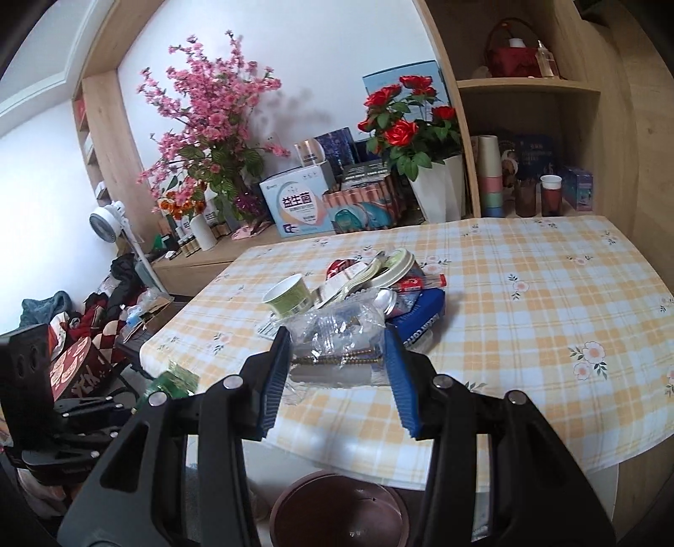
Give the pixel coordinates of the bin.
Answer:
(341, 508)

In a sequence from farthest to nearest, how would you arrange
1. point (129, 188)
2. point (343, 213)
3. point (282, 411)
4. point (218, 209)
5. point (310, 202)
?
point (129, 188) > point (218, 209) > point (310, 202) > point (343, 213) > point (282, 411)

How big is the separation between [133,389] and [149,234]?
125.2cm

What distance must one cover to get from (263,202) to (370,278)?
0.975 m

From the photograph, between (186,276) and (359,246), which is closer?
(359,246)

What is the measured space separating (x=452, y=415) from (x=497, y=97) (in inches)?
39.17

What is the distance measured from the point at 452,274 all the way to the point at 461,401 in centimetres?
42.4

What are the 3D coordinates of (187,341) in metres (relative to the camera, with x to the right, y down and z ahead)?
(-0.352, 0.169, 0.519)

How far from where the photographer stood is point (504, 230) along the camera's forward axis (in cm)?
51.9

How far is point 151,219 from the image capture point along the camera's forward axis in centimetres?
175.4

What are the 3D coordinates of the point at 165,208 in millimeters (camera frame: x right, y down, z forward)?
(-965, -344, 1197)

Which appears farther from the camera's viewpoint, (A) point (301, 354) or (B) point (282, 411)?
(B) point (282, 411)

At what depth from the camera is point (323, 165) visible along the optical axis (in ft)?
2.663

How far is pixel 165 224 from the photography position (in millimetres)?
1797

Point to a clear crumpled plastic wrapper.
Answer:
(337, 332)

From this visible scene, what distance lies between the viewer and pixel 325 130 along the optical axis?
995 mm

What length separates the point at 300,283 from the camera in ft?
1.444

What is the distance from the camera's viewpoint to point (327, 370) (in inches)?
4.83

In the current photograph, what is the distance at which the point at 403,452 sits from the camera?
0.717 ft
